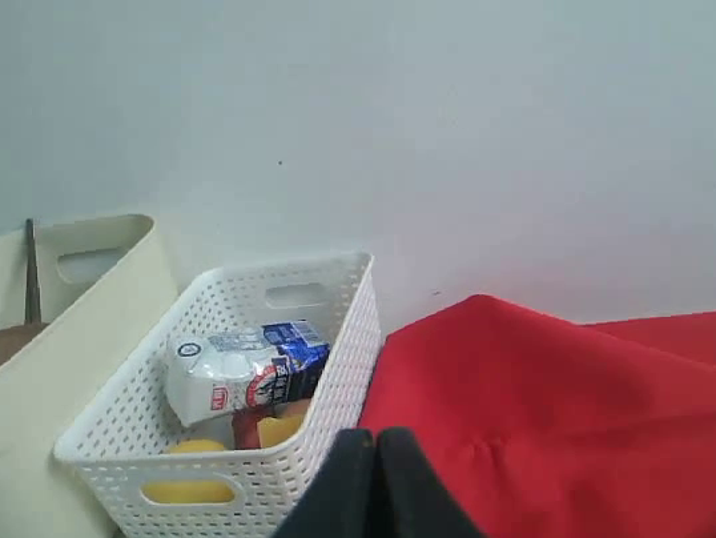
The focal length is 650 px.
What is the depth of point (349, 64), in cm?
42.8
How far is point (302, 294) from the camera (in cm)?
52.1
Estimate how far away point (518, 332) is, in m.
0.409
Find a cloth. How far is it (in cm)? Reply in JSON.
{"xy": [622, 453], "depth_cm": 33.5}
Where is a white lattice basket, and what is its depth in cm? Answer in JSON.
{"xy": [116, 442], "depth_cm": 40.3}
